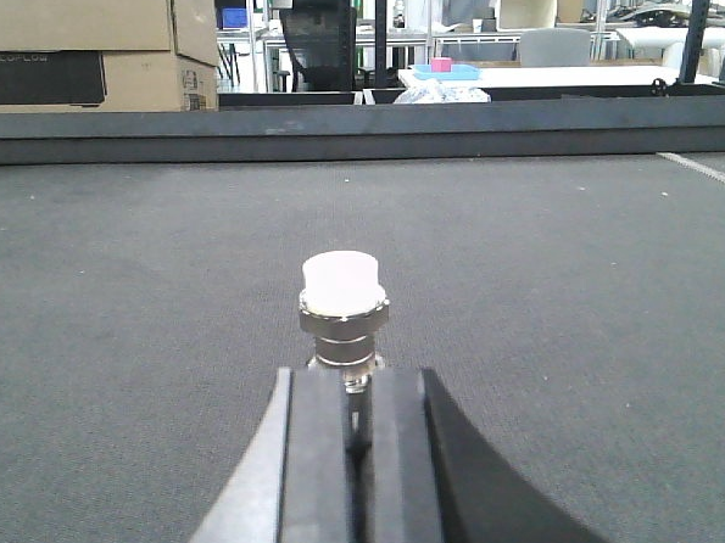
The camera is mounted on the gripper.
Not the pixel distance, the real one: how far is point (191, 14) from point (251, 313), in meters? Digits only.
0.673
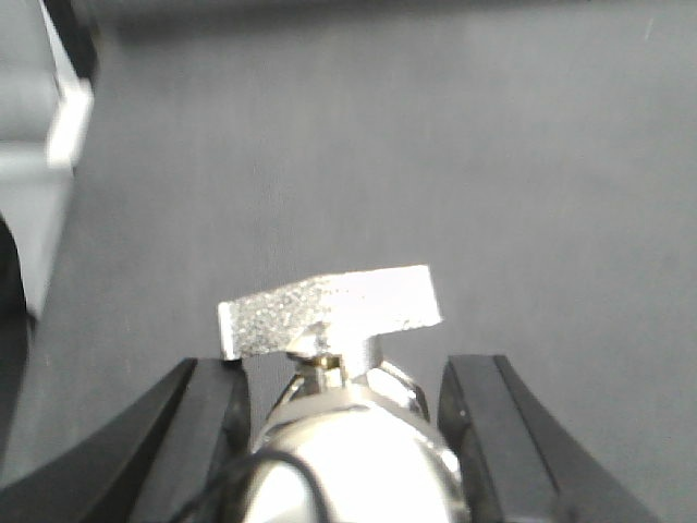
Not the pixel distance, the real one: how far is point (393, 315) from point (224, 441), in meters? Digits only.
0.043
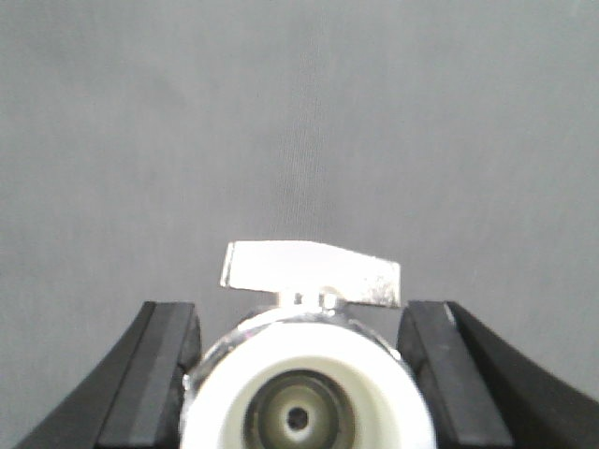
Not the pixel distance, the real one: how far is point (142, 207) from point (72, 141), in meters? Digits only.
0.122
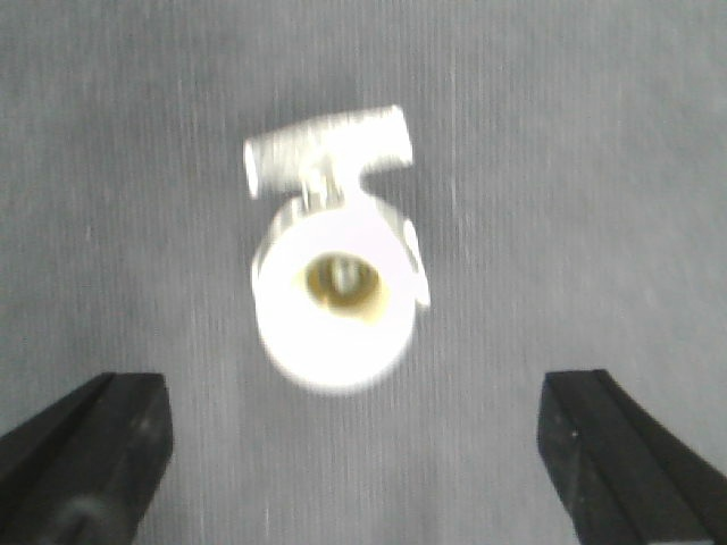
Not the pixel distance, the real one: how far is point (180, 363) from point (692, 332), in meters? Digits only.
0.185
